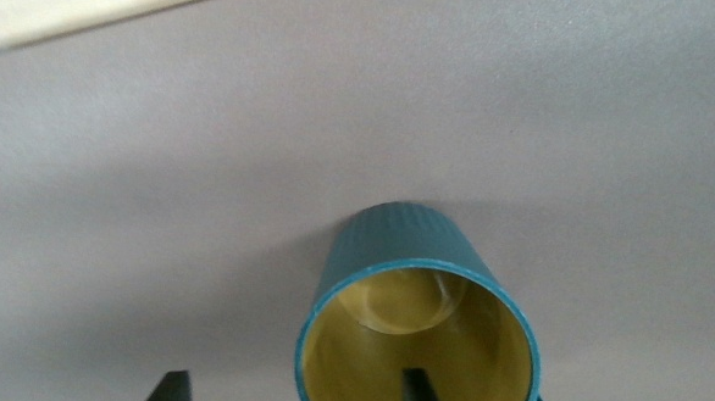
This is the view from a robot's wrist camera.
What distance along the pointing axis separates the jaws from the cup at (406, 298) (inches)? It's 3.1 in.
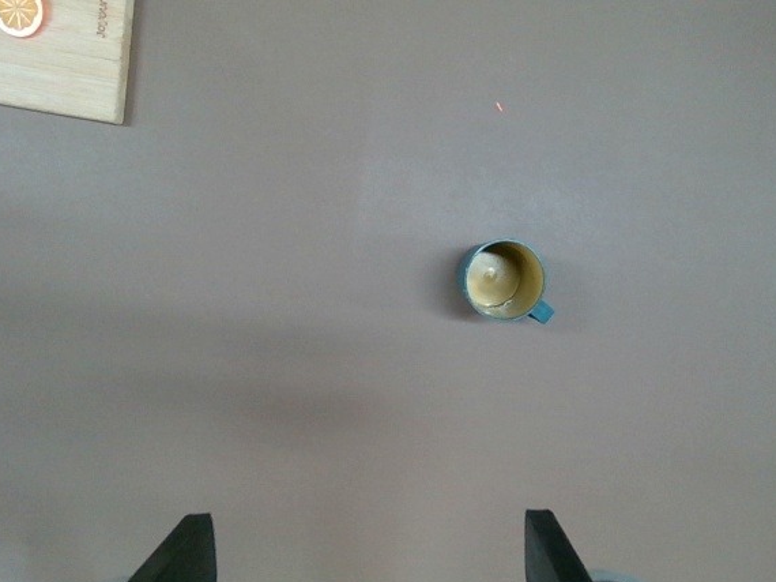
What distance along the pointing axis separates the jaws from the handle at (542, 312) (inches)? It's 15.1 in.
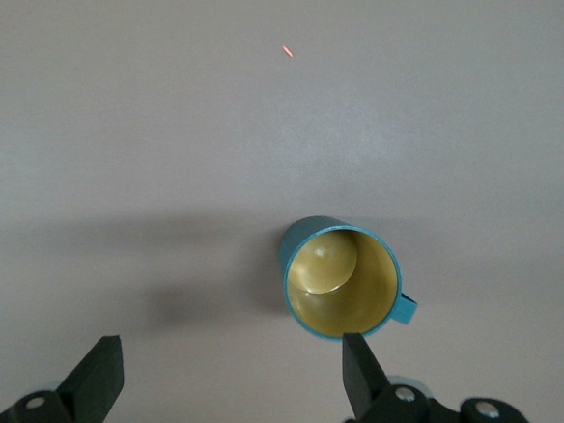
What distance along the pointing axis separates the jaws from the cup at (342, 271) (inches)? It's 7.3 in.
